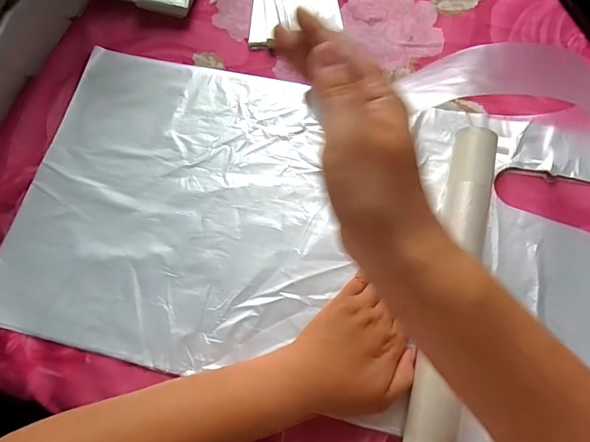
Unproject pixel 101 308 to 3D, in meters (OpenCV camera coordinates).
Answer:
(-0.172, 0.077, 0.364)

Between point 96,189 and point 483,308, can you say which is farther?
point 96,189

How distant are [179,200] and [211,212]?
35 millimetres

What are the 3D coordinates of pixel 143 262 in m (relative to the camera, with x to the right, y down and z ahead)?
(-0.141, 0.038, 0.377)

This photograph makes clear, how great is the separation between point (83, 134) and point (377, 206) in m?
0.372

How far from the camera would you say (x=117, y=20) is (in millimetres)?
447

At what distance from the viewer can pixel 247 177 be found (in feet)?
1.288

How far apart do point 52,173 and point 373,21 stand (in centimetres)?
38.2

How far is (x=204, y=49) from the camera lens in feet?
1.470

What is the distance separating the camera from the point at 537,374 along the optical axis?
0.550 ft

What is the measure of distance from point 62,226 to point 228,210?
0.160 m

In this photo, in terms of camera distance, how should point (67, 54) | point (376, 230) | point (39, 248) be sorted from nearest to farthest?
point (376, 230), point (39, 248), point (67, 54)

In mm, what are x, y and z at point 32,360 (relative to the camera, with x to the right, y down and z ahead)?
(-227, 120, 360)

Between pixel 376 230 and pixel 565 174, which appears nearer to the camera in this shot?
pixel 376 230

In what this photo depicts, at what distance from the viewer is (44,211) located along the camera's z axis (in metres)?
0.394

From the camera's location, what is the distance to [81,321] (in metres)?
0.361

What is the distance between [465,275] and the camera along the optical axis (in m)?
0.168

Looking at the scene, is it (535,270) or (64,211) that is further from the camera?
(64,211)

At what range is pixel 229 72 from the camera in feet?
1.413

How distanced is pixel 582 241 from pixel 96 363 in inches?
17.46

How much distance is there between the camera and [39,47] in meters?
0.437

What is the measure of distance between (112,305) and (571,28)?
55.3 cm

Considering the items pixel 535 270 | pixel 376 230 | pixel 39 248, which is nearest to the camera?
pixel 376 230
